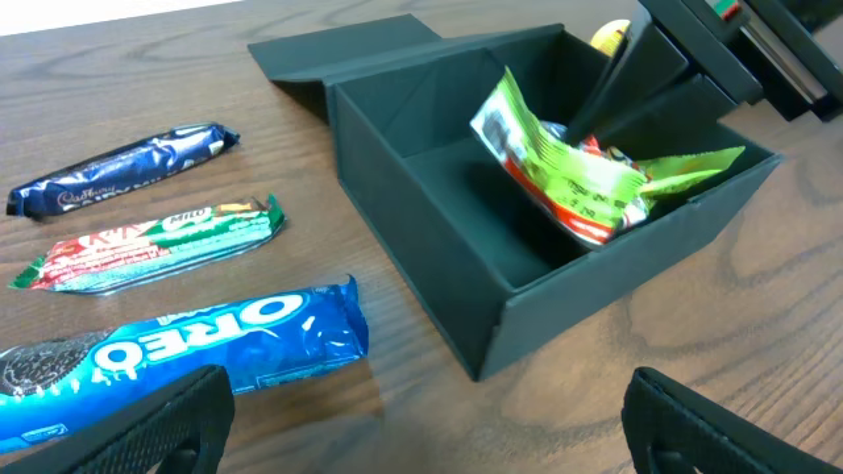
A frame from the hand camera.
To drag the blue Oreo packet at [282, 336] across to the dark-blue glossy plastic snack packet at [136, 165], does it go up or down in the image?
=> up
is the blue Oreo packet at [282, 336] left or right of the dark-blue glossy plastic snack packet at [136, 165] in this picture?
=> right
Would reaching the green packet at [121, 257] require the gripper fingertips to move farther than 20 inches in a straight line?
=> No.
